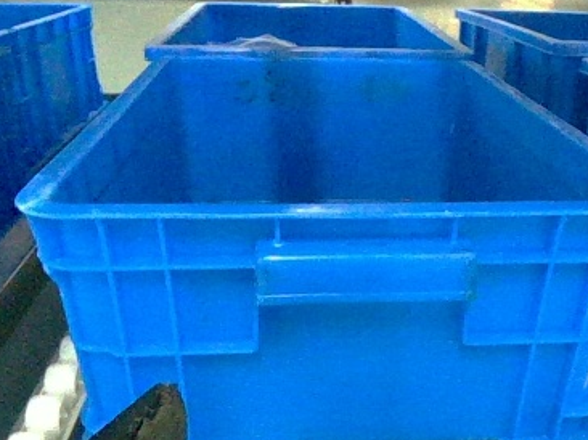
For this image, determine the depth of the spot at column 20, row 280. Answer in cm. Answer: Roughly 57.3 centimeters.
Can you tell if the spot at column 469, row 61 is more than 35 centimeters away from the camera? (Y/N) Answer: Y.
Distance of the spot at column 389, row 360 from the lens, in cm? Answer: Roughly 33.7 centimeters.
